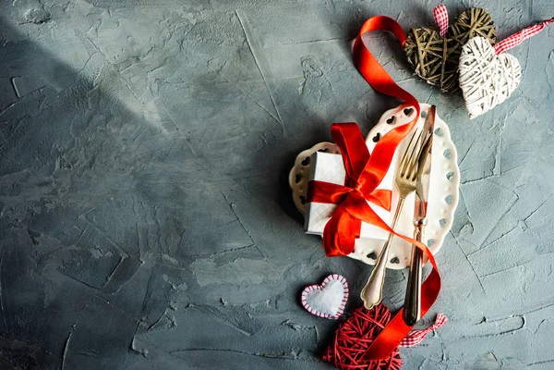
1. is the white heart-shaped plate at [437, 188] thinner than 0.08 m across
Reply YES or NO.
NO.
2. 0.054 m of clearance, enough for the red ribbon bow? Reply YES or NO.
NO.
3. How long do you think the brown wicker heart at [446, 48] is?
0.095 m.
